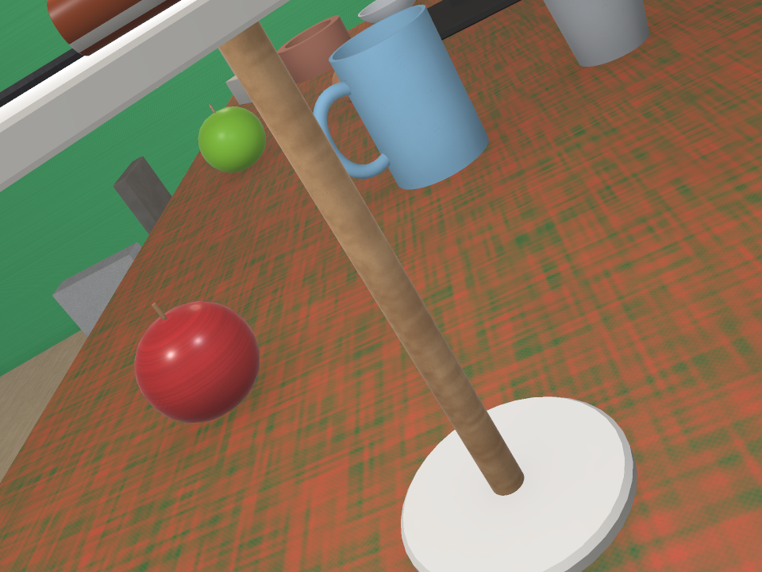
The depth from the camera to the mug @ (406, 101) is 51.0 centimetres.
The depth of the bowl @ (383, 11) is 110.1 centimetres.
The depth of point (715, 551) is 21.7 centimetres.
